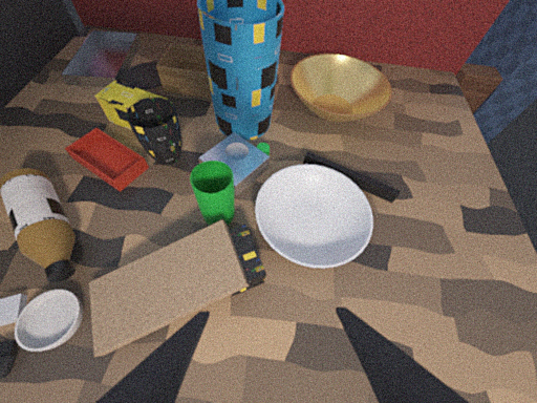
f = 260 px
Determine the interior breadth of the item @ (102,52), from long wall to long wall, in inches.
around 4.4 inches
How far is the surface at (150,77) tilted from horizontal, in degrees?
around 0°
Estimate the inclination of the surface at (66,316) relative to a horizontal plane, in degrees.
around 0°
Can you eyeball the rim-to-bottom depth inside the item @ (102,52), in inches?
around 0.9 inches
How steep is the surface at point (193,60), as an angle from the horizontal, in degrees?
around 90°
